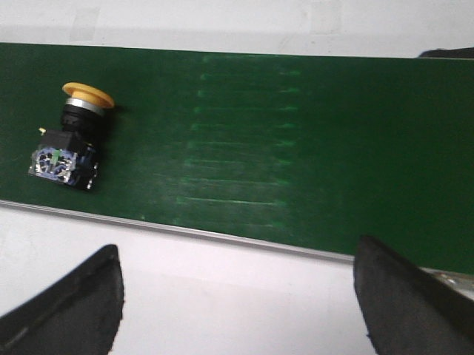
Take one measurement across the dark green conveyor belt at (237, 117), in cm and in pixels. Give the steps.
Actual span ≈ 14.4 cm
Endpoints: (234, 234), (240, 54)
Span in pixels = √((240 - 234)² + (234 - 54)²) = 180 px
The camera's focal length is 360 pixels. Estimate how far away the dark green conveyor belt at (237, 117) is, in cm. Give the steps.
Depth = focal length · actual span / span in pixels = 360 · 14.4 / 180 = 28.8 cm
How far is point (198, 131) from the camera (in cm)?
28.3
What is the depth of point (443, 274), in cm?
22.6
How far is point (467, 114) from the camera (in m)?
0.250
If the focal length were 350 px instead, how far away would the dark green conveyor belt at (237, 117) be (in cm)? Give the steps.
Depth = focal length · actual span / span in pixels = 350 · 14.4 / 180 = 28.0 cm
